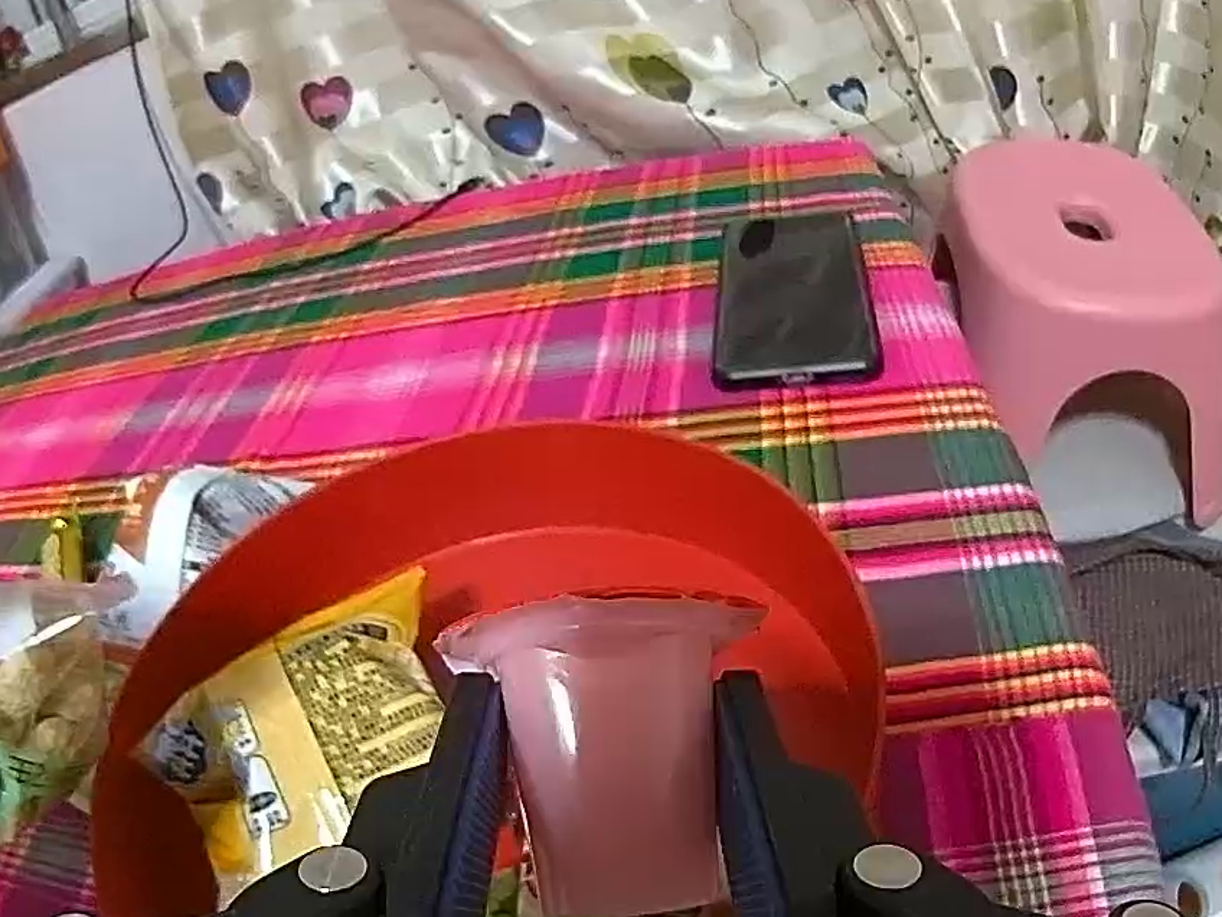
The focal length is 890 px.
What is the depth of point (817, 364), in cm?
37.3
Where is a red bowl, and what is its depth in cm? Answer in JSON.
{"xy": [528, 511], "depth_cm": 31.7}
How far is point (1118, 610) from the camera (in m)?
0.526
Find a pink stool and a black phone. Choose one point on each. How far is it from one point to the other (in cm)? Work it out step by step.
Pink stool: pixel (1088, 270), depth ≈ 49.9 cm
Black phone: pixel (791, 283), depth ≈ 43.1 cm
Offset across the image ≈ 22.0 cm
Depth offset = 49.9 - 43.1 = 6.8 cm
Straight-line distance = √(offset across the image² + depth offset²) = √(22.0² + 6.8²) = 23.0 cm
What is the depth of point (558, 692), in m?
0.111
